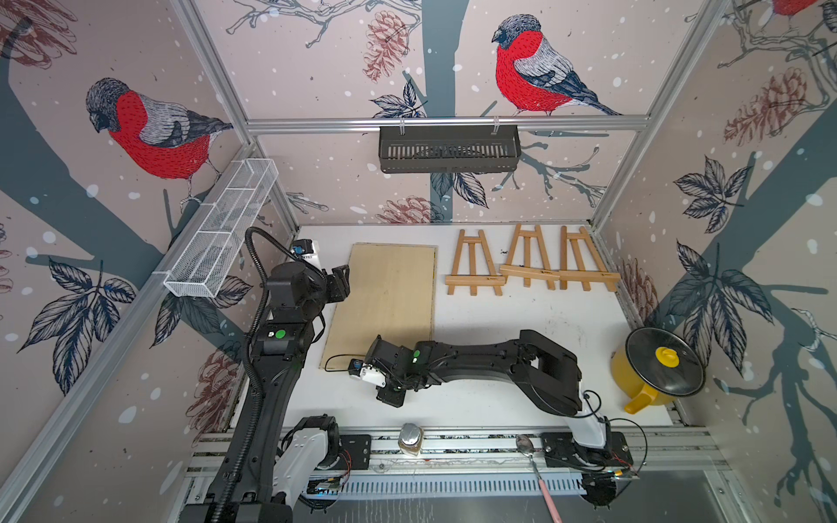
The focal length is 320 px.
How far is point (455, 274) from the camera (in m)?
1.081
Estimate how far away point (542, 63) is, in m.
0.850
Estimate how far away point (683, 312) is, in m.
0.823
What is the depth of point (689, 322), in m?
0.806
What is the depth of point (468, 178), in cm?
114.3
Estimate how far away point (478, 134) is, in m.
0.948
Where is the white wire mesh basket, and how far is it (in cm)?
(197, 271), 70.7 cm
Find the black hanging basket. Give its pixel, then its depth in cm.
(401, 152), 95.3 cm
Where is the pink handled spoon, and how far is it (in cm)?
(525, 443), 76.9 cm
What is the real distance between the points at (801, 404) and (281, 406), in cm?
88.7
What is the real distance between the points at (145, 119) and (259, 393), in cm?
61.3
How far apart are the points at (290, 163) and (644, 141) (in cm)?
112.7
